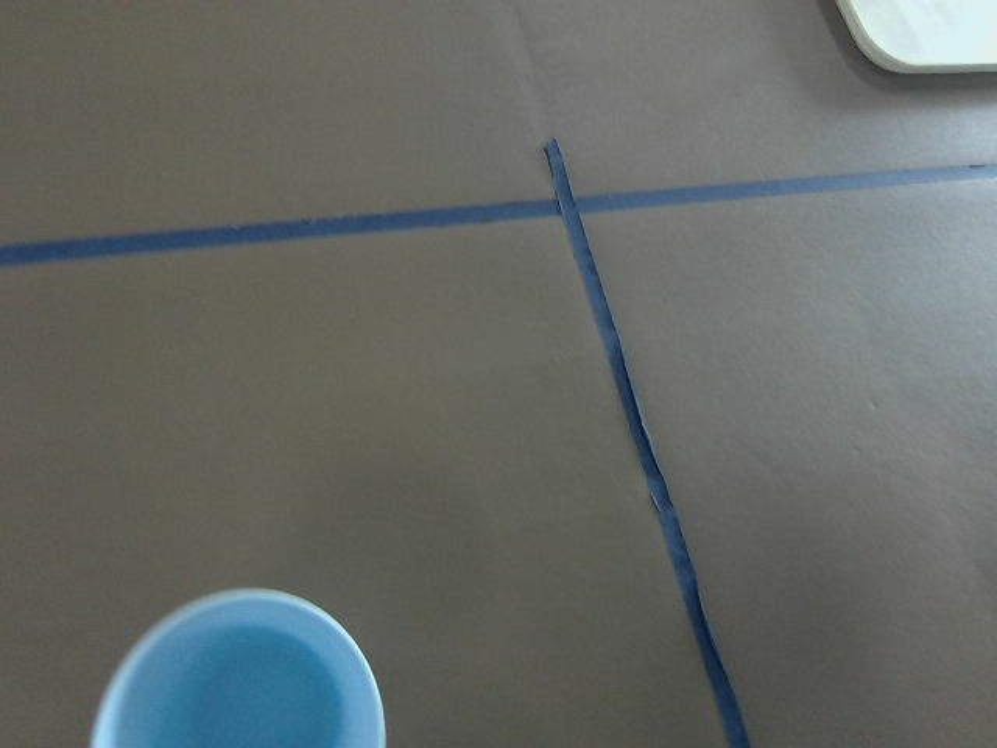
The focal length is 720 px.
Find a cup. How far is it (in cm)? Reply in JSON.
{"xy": [246, 669], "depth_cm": 27.0}
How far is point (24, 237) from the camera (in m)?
0.309
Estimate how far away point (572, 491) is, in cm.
33.3
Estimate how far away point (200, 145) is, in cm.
34.3
